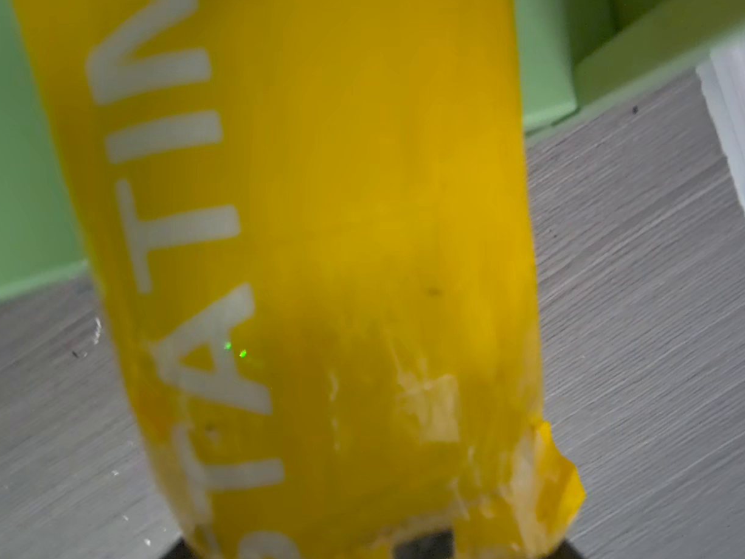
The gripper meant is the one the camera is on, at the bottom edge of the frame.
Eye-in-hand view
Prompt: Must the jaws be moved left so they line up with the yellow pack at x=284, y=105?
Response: Yes.

